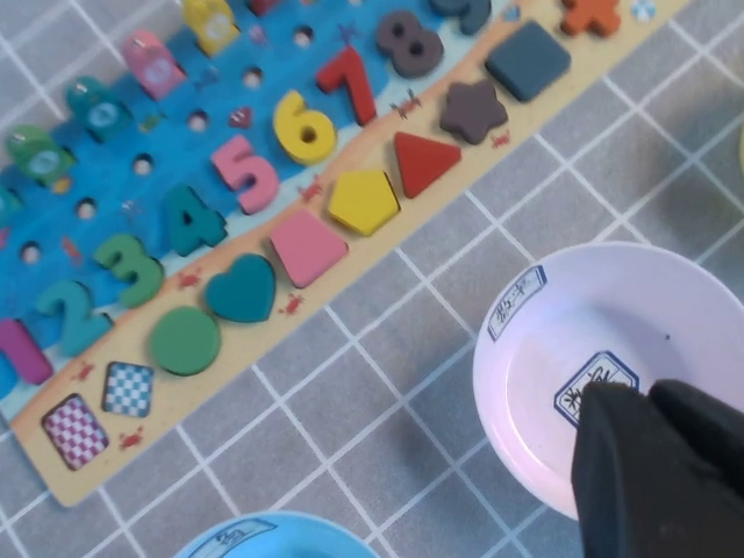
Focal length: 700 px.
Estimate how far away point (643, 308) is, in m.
0.329
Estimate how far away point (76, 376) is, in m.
0.369
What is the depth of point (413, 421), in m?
0.344
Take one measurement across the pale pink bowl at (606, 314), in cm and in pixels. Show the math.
True size ≈ 11.8 cm
Edge pixels: (486, 435), (722, 283)
Size in pixels = √((722 − 486)² + (435 − 283)²) = 281 px
